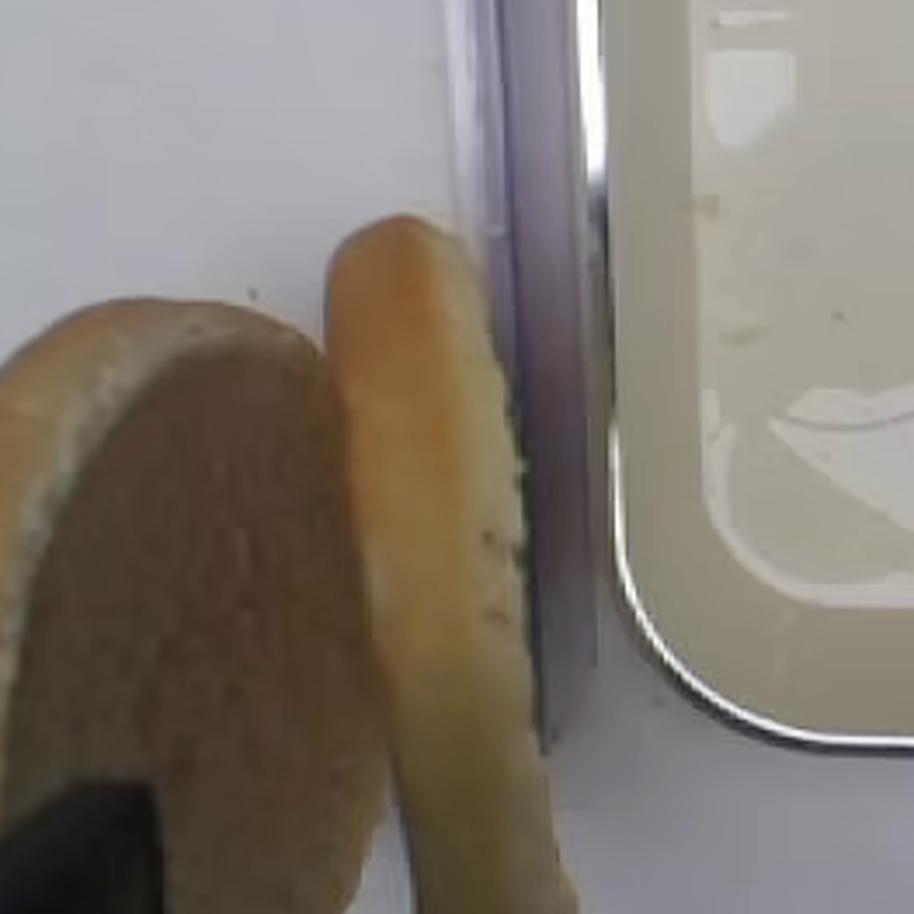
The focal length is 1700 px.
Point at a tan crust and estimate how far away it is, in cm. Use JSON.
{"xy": [411, 338], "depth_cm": 16.8}
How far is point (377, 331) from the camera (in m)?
0.169
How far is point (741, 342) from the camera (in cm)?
22.8
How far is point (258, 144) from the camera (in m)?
0.230
